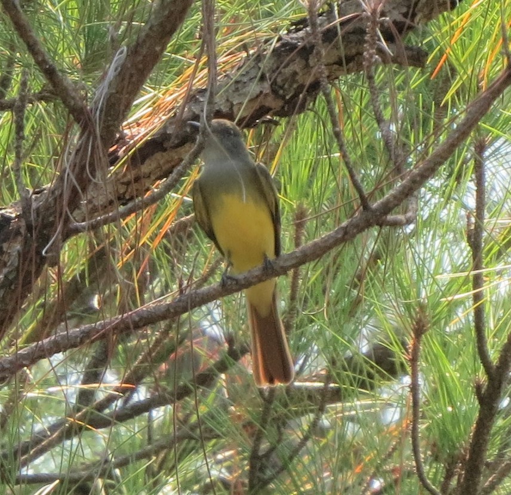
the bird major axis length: 7 inches
